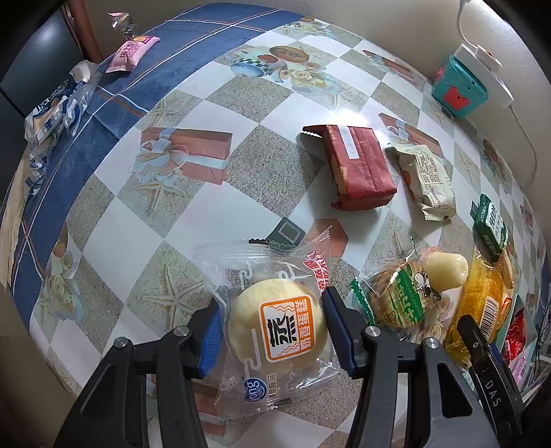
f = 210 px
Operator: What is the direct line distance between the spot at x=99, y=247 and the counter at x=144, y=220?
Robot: Around 53 millimetres, point to point.
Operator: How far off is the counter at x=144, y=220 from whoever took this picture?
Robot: Its depth is about 140 millimetres.
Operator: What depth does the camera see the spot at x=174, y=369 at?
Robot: I'd estimate 54 millimetres.
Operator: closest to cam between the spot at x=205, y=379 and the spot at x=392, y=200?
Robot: That would be the spot at x=205, y=379.
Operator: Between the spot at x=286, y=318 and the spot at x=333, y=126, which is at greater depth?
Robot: The more distant is the spot at x=333, y=126.
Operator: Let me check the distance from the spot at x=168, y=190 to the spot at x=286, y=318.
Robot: Around 127 millimetres.
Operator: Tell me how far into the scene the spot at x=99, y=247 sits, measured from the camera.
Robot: That's 131 millimetres.
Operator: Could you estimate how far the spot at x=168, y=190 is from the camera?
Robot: Its depth is about 147 millimetres.
